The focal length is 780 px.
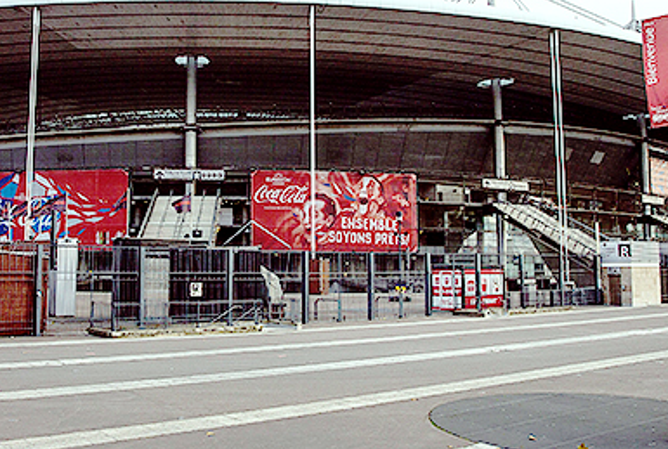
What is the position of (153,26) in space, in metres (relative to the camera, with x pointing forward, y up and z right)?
(41.18, 10.79, -9.82)

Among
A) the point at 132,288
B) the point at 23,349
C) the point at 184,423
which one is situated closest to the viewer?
the point at 184,423

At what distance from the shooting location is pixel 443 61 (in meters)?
48.3

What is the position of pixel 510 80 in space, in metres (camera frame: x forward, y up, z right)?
(52.98, 9.68, 11.77)

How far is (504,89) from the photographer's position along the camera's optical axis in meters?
56.0

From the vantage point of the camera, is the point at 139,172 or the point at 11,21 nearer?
the point at 11,21

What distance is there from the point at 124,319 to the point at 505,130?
135 ft

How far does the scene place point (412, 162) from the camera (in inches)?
2196

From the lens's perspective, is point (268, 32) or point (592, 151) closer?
point (268, 32)

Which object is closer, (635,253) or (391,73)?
(635,253)

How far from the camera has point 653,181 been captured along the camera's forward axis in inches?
2546

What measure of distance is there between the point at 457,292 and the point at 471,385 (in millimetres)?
16855

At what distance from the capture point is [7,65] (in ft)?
153

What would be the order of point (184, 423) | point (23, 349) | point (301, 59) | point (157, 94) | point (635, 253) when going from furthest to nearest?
point (157, 94), point (301, 59), point (635, 253), point (23, 349), point (184, 423)

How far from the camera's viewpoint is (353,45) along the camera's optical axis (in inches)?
1771

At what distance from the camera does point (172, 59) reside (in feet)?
157

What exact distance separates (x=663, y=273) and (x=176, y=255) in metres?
27.3

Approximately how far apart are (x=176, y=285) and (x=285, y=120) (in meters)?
33.5

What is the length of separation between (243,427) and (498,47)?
41.2m

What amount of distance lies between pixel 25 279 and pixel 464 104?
4769 cm

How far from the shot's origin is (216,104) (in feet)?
201

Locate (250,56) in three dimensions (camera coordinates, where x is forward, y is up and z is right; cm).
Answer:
(4728, 1040, -513)

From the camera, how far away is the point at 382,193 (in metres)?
49.6
